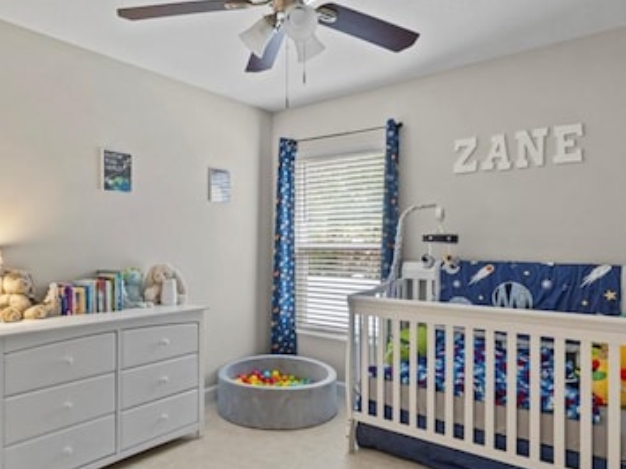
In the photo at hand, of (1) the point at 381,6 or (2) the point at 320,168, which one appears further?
(2) the point at 320,168

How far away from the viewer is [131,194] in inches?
119

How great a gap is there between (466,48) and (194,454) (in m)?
2.83

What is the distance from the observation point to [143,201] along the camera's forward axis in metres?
3.10

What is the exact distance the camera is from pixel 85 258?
275cm

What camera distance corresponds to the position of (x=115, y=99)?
292cm

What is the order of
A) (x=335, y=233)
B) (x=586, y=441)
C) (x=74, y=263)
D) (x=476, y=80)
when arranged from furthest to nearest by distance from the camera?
(x=335, y=233) → (x=476, y=80) → (x=74, y=263) → (x=586, y=441)

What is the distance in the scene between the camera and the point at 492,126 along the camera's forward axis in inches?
125

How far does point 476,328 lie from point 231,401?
1.63 m

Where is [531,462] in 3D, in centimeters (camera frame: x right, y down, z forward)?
(95, 101, 221)

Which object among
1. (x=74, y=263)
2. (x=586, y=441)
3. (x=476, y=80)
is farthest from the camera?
(x=476, y=80)

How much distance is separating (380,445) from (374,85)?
7.96 ft

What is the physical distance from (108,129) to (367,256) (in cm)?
204

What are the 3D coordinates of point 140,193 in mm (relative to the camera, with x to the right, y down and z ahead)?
(-1148, -270, 3078)

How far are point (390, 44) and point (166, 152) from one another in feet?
5.93

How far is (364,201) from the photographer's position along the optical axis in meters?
3.75

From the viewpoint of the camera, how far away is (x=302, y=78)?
11.0 feet

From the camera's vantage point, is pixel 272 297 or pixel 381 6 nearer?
pixel 381 6

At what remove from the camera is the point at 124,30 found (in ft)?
8.36

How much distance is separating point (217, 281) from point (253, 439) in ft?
4.13

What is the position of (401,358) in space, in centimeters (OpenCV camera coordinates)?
(47, 69, 269)

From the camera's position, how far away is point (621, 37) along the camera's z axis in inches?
110

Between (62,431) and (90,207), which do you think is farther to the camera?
(90,207)
